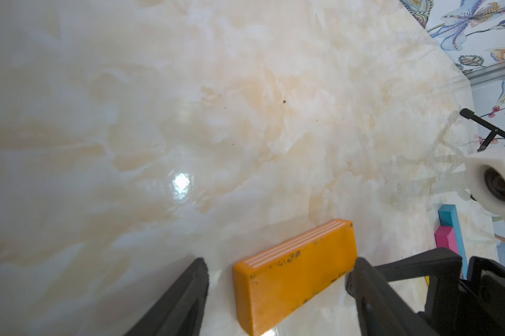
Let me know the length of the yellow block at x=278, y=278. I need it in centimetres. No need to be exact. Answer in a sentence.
In the real world, the longest dimension of the yellow block at x=278, y=278 is about 9 cm.
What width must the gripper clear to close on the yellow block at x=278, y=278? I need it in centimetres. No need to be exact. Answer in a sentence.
In reality, the yellow block at x=278, y=278 is 3 cm wide.
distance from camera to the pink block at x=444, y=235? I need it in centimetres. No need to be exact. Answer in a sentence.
The camera sees the pink block at x=444, y=235 at a depth of 27 cm.
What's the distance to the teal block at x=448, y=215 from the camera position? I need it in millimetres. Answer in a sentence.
Seen from the camera, the teal block at x=448, y=215 lies at a depth of 293 mm.
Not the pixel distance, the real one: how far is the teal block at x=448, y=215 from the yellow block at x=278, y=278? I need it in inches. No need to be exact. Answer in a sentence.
The direct distance between the teal block at x=448, y=215 and the yellow block at x=278, y=278 works out to 12 in.
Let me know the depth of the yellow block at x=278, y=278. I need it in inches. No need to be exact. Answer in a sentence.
Seen from the camera, the yellow block at x=278, y=278 lies at a depth of 4 in.
